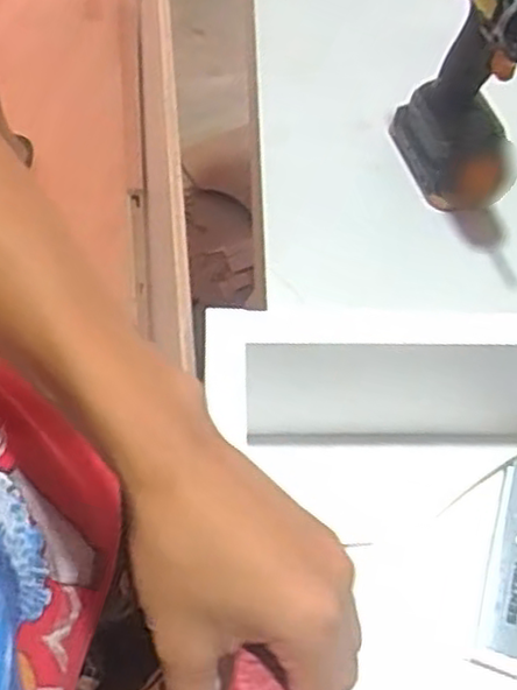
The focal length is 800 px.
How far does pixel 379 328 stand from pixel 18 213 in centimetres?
21.9

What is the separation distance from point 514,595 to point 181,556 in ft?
0.96

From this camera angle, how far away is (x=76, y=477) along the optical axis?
462 mm

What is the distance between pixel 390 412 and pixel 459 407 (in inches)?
1.90

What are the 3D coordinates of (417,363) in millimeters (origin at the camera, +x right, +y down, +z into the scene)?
(96, 10, 481)

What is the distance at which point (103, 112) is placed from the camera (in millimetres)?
1619

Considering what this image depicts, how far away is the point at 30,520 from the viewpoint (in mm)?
420

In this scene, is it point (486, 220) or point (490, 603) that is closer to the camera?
point (490, 603)

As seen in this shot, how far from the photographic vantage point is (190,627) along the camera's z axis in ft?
1.07

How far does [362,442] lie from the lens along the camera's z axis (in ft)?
1.90

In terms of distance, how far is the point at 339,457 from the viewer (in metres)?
0.57

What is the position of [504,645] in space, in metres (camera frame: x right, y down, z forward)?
(0.156, 0.189, 0.515)

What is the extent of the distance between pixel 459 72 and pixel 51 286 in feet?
1.74

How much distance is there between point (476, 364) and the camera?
1.609ft

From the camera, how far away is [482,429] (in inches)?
22.98

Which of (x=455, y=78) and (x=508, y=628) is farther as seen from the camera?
(x=455, y=78)

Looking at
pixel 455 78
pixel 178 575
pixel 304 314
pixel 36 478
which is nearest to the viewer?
pixel 178 575

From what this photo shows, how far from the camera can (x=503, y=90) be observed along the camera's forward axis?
0.77 meters

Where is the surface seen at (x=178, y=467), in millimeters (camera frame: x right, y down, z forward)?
(-32, 50, 329)

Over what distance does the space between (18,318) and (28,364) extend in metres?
0.02

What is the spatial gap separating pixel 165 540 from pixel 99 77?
1472 millimetres

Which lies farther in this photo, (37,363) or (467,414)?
(467,414)

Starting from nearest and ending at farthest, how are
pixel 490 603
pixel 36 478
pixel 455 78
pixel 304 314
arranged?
pixel 36 478 → pixel 304 314 → pixel 490 603 → pixel 455 78
